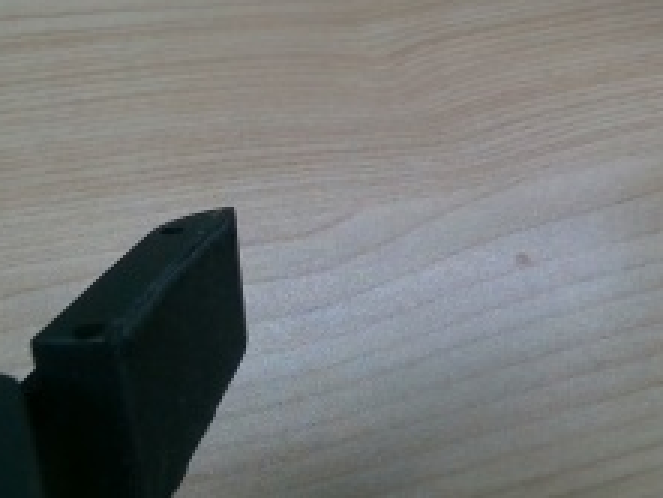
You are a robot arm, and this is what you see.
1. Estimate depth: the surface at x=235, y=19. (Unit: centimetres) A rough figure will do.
It's 19 centimetres away.
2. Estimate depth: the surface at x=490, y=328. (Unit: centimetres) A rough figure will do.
It's 14 centimetres away.
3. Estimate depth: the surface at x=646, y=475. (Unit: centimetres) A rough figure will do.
It's 12 centimetres away.
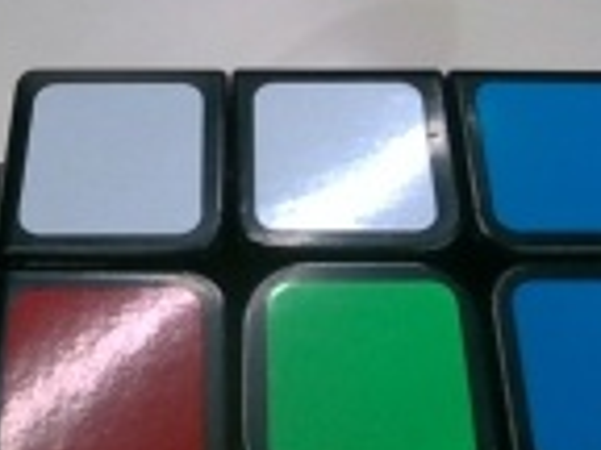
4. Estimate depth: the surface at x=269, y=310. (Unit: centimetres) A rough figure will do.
It's 8 centimetres away.
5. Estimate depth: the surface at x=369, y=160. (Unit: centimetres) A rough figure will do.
It's 9 centimetres away.
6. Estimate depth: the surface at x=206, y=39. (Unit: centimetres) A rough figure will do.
It's 24 centimetres away.
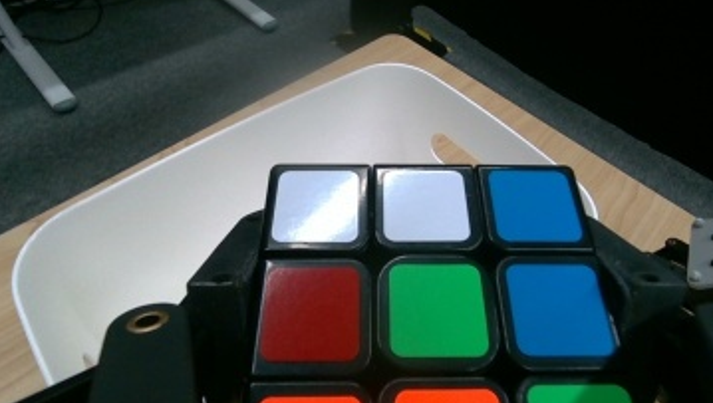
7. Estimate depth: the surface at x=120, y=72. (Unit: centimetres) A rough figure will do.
It's 148 centimetres away.
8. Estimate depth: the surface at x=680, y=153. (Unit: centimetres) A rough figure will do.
It's 133 centimetres away.
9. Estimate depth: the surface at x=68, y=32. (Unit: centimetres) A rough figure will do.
It's 159 centimetres away.
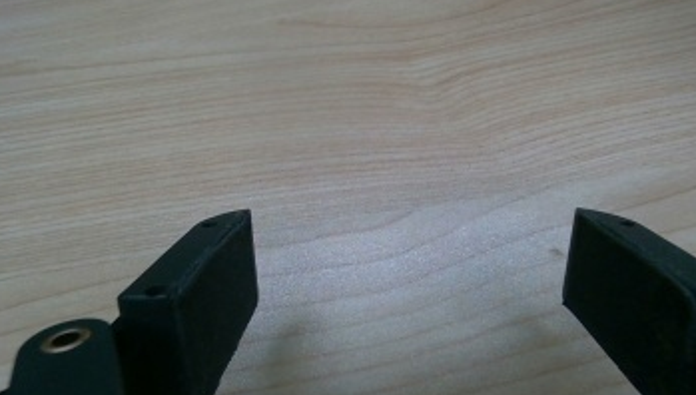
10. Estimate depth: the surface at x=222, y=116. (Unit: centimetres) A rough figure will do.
It's 15 centimetres away.
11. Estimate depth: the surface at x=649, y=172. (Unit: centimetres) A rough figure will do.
It's 13 centimetres away.
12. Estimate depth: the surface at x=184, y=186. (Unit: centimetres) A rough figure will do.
It's 14 centimetres away.
